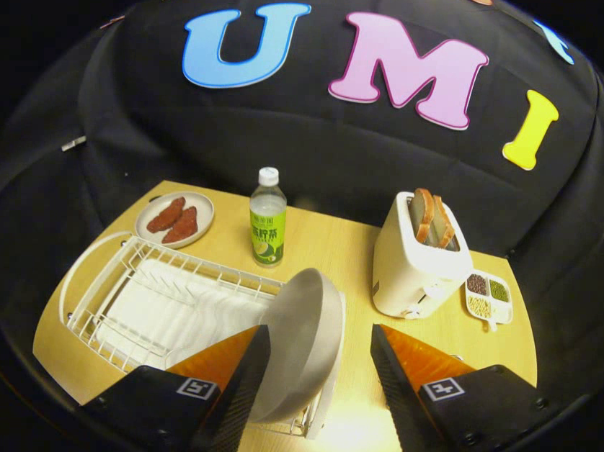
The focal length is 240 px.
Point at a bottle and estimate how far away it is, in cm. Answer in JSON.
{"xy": [268, 217], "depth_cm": 34.9}
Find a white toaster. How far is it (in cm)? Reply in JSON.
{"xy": [414, 266], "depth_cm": 30.7}
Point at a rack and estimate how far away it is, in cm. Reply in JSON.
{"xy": [162, 303], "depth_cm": 32.4}
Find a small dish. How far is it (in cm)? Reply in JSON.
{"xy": [176, 218], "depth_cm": 46.3}
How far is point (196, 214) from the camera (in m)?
0.496
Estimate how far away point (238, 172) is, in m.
0.601
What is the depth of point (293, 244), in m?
0.501
